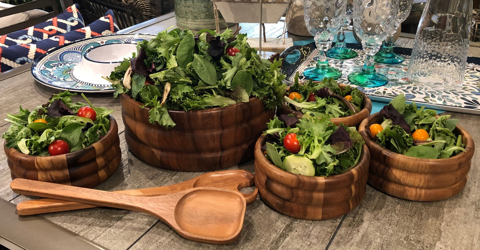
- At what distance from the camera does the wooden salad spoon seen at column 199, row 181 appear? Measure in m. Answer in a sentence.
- The z-distance from the camera to the wooden salad spoon seen at column 199, row 181 is 0.774 meters.
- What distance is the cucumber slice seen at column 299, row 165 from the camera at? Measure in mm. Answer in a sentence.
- In this image, the depth of the cucumber slice seen at column 299, row 165 is roughly 686 millimeters.
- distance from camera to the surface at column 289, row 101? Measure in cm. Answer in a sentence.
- Measured from the camera, the surface at column 289, row 101 is 82.6 centimeters away.
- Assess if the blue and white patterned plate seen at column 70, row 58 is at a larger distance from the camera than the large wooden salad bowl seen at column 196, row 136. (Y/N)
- Y
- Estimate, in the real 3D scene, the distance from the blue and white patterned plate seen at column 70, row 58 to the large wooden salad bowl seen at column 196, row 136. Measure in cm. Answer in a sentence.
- The distance of the blue and white patterned plate seen at column 70, row 58 from the large wooden salad bowl seen at column 196, row 136 is about 57.3 centimeters.
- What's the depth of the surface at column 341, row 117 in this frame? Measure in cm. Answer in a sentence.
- The surface at column 341, row 117 sits 79.2 centimeters from the camera.
